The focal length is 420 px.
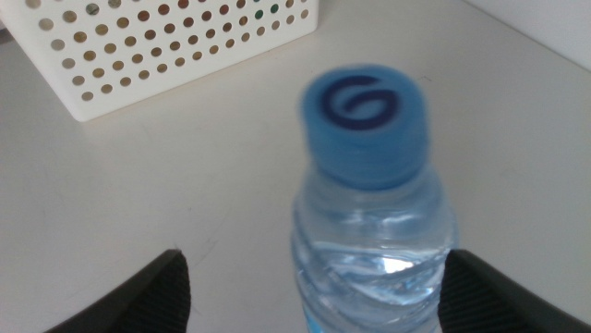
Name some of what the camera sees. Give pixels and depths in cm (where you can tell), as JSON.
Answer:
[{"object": "bottle", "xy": [370, 213]}, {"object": "dustbin", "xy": [175, 51], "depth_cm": 33.6}]

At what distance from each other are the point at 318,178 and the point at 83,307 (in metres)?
0.169

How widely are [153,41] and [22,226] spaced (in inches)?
6.35

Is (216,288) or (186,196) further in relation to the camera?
(186,196)

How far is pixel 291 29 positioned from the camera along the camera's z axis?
39.2cm

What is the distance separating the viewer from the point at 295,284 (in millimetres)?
251

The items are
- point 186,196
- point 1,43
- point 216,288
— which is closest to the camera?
point 216,288

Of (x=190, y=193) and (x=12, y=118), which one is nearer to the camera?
(x=190, y=193)

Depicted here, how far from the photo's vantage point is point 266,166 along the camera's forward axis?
313 mm

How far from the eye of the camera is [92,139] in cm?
34.5

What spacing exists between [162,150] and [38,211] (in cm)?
9.5

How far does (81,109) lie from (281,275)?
204 millimetres

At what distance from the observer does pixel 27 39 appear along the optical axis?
26.9 cm

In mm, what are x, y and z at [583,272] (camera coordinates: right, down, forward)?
(169, 63, 246)

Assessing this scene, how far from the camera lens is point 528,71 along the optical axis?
0.371 m

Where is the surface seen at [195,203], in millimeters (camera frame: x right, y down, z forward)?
(-70, 26, 294)

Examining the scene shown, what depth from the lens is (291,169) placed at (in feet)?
1.020

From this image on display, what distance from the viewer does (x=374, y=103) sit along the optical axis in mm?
352
